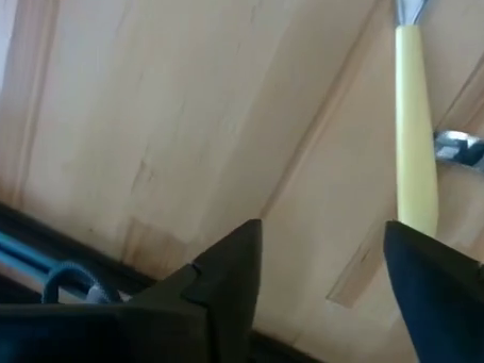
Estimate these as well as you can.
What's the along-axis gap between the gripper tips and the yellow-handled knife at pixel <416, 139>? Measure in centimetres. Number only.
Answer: 7.0
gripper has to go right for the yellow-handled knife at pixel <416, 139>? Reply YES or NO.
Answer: YES.
